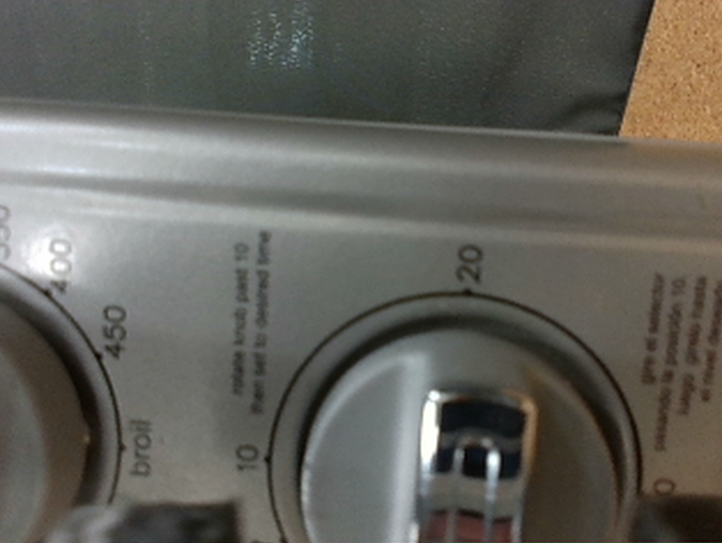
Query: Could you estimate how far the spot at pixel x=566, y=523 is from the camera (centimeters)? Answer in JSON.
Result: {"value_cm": 7.7}
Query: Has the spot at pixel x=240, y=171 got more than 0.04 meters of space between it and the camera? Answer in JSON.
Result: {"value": true}
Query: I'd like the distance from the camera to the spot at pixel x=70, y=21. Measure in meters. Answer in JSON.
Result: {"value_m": 0.335}
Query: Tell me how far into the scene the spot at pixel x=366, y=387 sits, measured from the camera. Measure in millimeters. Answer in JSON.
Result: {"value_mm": 78}
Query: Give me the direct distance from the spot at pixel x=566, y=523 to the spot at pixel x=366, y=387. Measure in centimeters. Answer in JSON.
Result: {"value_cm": 2.6}
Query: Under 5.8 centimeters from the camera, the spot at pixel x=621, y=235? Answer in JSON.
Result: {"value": false}
